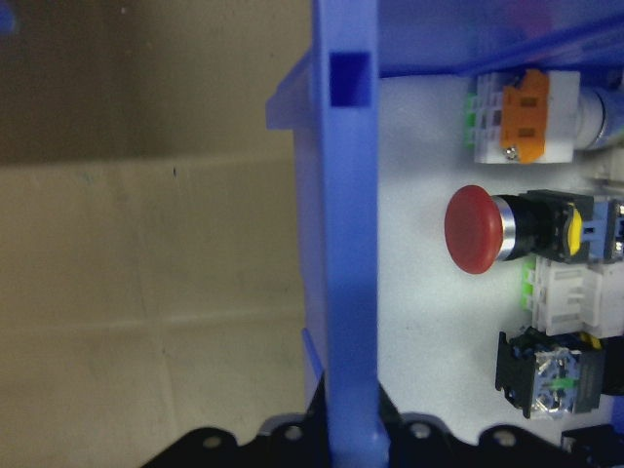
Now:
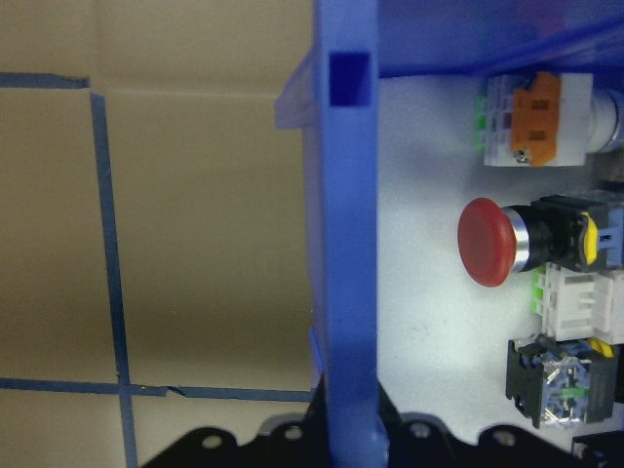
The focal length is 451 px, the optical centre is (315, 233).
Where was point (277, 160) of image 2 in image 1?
[17, 377]
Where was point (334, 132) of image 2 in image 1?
moved
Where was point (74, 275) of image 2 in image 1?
out of view
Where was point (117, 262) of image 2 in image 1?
out of view
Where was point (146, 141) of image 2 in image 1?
out of view
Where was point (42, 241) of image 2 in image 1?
out of view
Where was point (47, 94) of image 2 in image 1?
out of view
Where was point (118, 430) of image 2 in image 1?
out of view
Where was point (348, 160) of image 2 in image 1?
moved
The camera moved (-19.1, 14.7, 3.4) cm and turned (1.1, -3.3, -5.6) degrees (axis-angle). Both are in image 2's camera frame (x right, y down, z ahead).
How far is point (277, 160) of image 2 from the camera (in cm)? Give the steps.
Match in image 1: (17, 377)
Lens distortion: small
Without the rotation = (17, 377) rotated by (-1.1, 3.3, 5.6) degrees = (39, 353)
Shift in x = 39 − 277 = -238 px
Pixels from centre = 39 − 315 = -276 px
Depth = (focal length × move right − pixels from centre × move ahead) / shift = (451 × (-19.1) − (-276) × 3.4) / (-238) = (-8614.1 − (-938.4)) / (-238) = -7675.7 / (-238) = 32.3 cm
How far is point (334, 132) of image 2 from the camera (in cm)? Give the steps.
Match in image 1: it moved, so can't triangulate
Depth by eye ≈ 8.9 cm
